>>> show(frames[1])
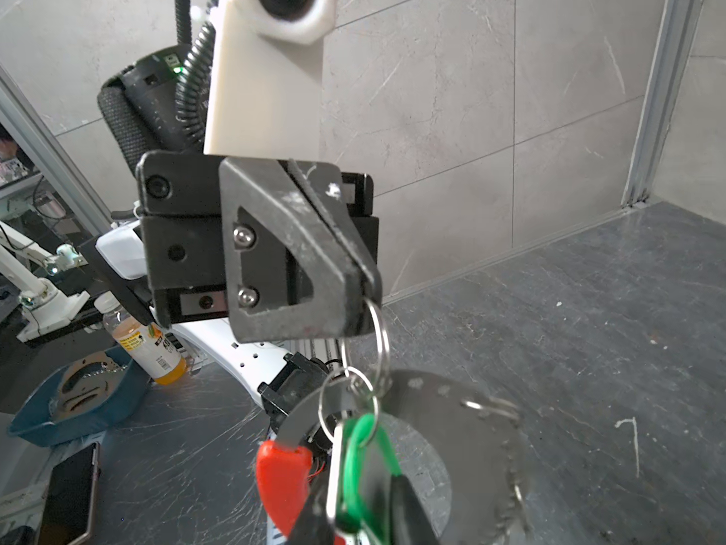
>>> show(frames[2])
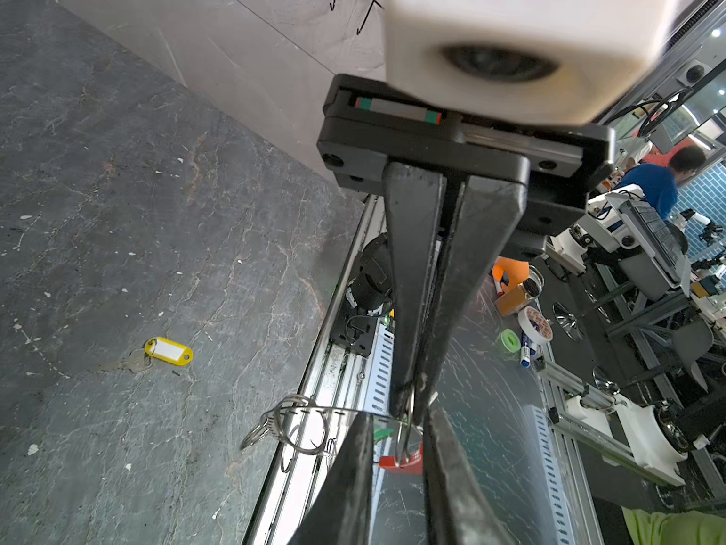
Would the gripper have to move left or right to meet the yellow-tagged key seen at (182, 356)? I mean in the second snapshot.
Left
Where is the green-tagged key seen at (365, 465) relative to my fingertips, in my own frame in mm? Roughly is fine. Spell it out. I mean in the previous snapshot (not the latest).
Two millimetres to the right, fifteen millimetres up and five millimetres back
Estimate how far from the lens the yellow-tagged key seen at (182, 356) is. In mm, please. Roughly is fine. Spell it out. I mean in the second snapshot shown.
Three hundred sixty-eight millimetres
